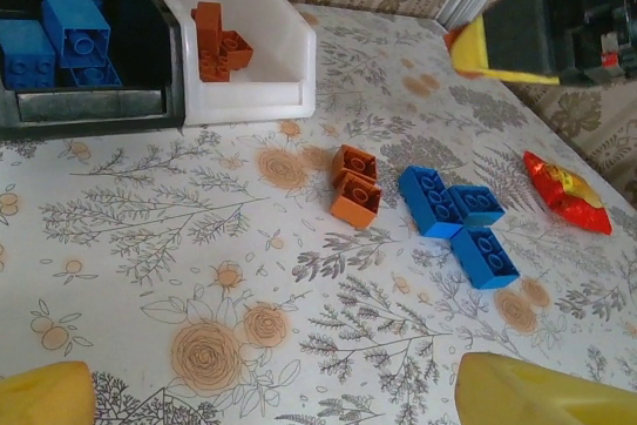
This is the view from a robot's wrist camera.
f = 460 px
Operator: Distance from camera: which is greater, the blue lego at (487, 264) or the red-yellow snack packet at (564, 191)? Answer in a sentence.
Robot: Of the blue lego at (487, 264) and the red-yellow snack packet at (564, 191), the more distant from the viewpoint is the red-yellow snack packet.
